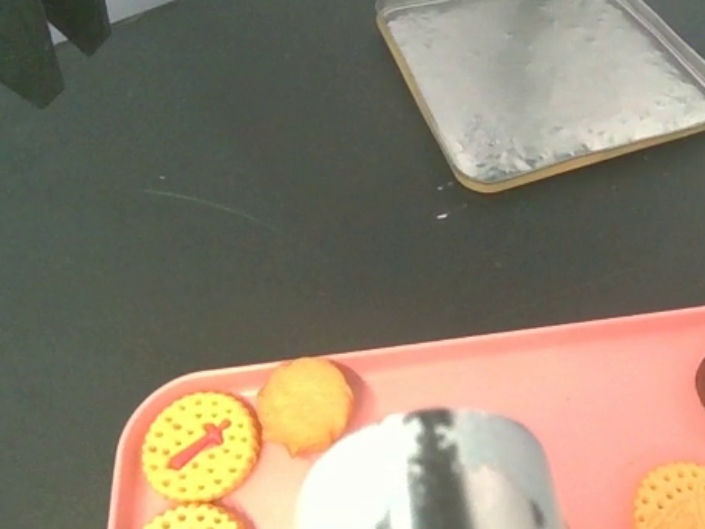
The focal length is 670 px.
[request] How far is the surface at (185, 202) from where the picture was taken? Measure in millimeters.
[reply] approx. 382mm
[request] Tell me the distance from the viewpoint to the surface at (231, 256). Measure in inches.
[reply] approx. 14.1in
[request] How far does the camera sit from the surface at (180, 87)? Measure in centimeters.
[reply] approx. 44.3cm
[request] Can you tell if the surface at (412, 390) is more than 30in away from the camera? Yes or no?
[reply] no
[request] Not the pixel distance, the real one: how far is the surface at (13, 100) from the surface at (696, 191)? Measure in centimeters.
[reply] approx. 42.4cm
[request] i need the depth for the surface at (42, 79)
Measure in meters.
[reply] approx. 0.214m
